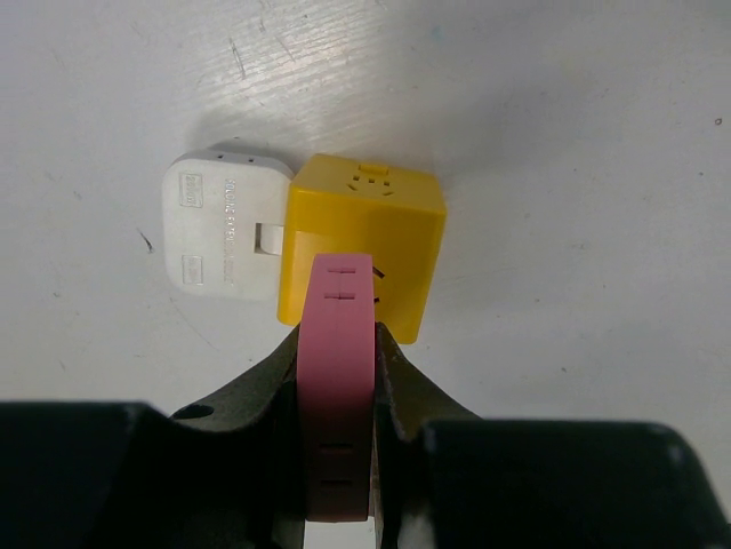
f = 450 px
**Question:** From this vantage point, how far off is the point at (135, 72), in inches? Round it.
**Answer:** ~8in

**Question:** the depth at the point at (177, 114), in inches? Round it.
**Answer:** ~8in

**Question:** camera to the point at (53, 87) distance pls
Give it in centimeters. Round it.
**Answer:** ~20cm

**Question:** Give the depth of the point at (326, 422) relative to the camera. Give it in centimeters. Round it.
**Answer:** ~7cm

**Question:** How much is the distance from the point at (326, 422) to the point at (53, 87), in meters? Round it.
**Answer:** ~0.22m

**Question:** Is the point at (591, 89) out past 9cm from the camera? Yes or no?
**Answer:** yes

